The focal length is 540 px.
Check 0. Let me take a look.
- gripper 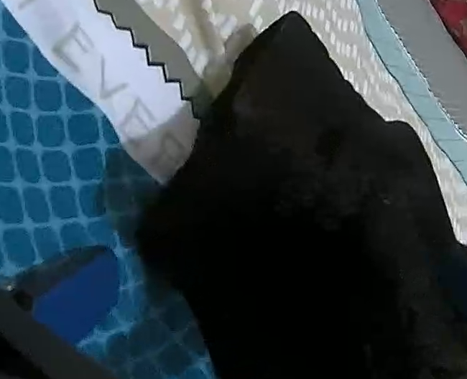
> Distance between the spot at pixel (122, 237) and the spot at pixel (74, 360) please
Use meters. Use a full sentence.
In the real scene, the spot at pixel (122, 237) and the spot at pixel (74, 360) are separated by 0.088m, point to point.
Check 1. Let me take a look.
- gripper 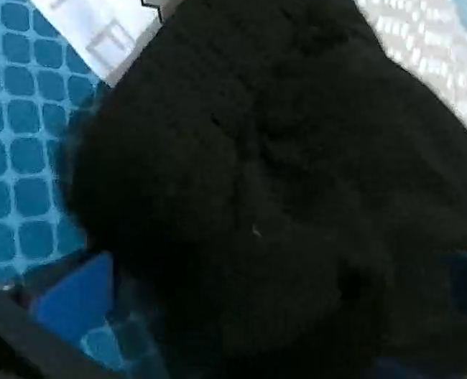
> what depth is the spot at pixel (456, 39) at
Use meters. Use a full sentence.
From the viewpoint of this photo, the spot at pixel (456, 39) is 0.373m away.
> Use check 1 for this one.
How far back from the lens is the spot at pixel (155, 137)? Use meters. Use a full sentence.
The estimated depth of the spot at pixel (155, 137) from the camera is 0.138m.
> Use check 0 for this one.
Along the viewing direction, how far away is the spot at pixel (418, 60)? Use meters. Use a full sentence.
The estimated depth of the spot at pixel (418, 60) from the camera is 0.550m.
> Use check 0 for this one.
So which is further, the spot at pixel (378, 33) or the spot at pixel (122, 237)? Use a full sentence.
In terms of distance to the camera, between the spot at pixel (378, 33) and the spot at pixel (122, 237) the larger belongs to the spot at pixel (378, 33).
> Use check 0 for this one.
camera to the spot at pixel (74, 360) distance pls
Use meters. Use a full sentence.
The range from the camera to the spot at pixel (74, 360) is 0.075m.
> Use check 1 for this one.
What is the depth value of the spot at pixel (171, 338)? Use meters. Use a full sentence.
The distance between the lens and the spot at pixel (171, 338) is 0.139m.
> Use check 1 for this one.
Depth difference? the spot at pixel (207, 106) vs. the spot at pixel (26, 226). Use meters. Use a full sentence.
The front-to-back separation from the spot at pixel (26, 226) back to the spot at pixel (207, 106) is 0.024m.
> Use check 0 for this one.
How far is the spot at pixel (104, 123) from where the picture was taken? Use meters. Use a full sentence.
The camera is separated from the spot at pixel (104, 123) by 0.171m.
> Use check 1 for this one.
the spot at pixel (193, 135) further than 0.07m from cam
Yes
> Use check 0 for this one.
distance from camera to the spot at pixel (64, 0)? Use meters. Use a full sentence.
The range from the camera to the spot at pixel (64, 0) is 0.169m.
